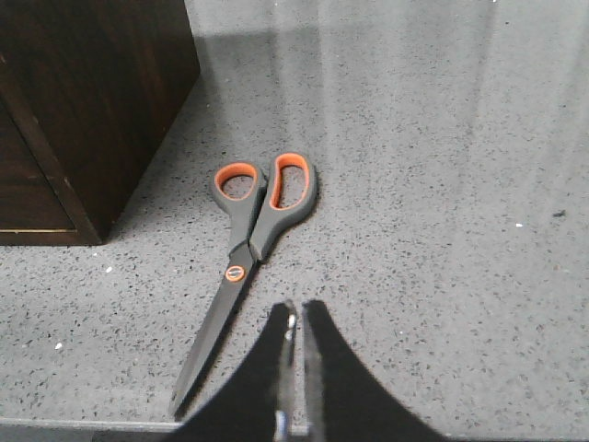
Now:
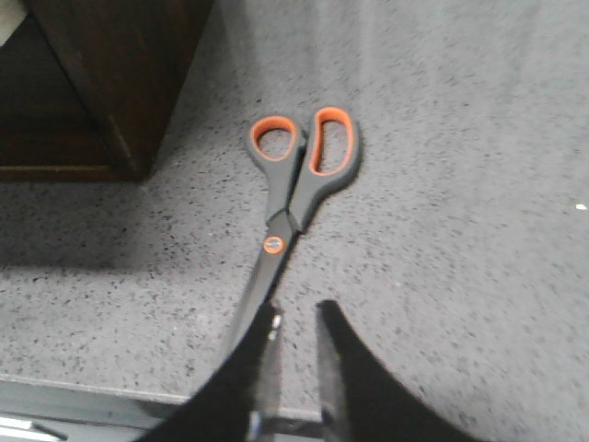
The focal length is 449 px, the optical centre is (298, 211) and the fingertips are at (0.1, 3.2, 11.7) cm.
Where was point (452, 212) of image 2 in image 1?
[401, 236]
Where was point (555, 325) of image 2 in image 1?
[500, 327]
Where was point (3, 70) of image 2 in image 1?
out of view
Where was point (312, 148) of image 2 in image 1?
[272, 188]
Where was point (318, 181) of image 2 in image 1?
[278, 215]
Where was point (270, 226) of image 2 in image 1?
[232, 257]
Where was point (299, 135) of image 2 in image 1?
[260, 178]
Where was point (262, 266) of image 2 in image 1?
[224, 294]
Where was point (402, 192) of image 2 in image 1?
[356, 222]
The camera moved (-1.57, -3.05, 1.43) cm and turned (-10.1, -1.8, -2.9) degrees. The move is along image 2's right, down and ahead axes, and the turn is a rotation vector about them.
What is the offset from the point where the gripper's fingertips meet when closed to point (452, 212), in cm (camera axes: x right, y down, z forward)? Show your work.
In image 1: (401, 236)
Lens distortion: small
Corrected for the turn = (401, 236) rotated by (10.1, 1.8, 2.9) degrees = (417, 162)
Disparity in y = 162 - 212 = -50 px
Pixels from centre = 162 - 211 = -49 px
Depth = (focal length * move down - pixels from centre * move ahead) / disparity = (449 * (-3.05) - (-49) * 1.43) / (-50) = (-1369.45 - (-70.07)) / (-50) = -1299.38 / (-50) = 26.0 cm
Right of the camera = (x - centre x) * depth / focal length = (452 - 298) * 26.0 / 449 = 8.9 cm
Down from the camera = (y - centre y) * depth / focal length = (212 - 211) * 26.0 / 449 = 0.1 cm
From the fingertips = (right, down, depth) - fingertips = (8.9, 0.1, 26.0) - (0.1, 3.2, 11.7) = (8.8, -3.1, 14.3) cm
Between the fingers? no
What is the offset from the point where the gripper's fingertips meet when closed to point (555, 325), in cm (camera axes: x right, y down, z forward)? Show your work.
In image 1: (500, 327)
Lens distortion: small
Corrected for the turn = (500, 327) rotated by (10.1, 1.8, 2.9) degrees = (507, 257)
Disparity in y = 257 - 325 = -68 px
Pixels from centre = 257 - 211 = 46 px
Depth = (focal length * move down - pixels from centre * move ahead) / disparity = (449 * (-3.05) - 46 * 1.43) / (-68) = (-1369.45 - 65.78) / (-68) = -1435.23 / (-68) = 21.1 cm
Right of the camera ~ 11.9 cm
Down from the camera ~ 5.3 cm
From the fingertips = (right, down, depth) - fingertips = (11.9, 5.3, 21.1) - (0.1, 3.2, 11.7) = (11.8, 2.1, 9.4) cm
Between the fingers? no
